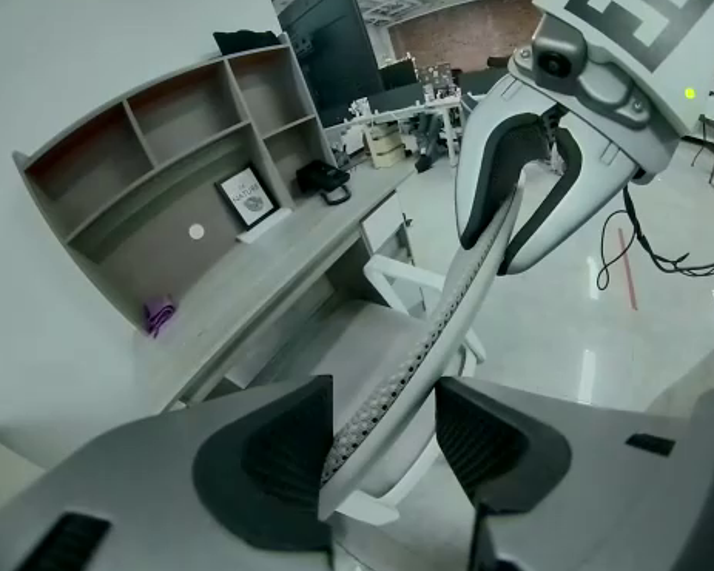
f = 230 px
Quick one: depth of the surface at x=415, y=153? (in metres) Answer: 3.253 metres
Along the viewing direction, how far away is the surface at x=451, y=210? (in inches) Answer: 70.2 inches
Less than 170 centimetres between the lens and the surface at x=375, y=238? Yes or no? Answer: yes
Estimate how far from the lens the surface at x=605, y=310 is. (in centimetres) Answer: 74.0 centimetres
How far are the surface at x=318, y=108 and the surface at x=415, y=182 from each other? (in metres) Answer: 1.487 metres
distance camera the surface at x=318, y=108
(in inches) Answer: 48.4 inches
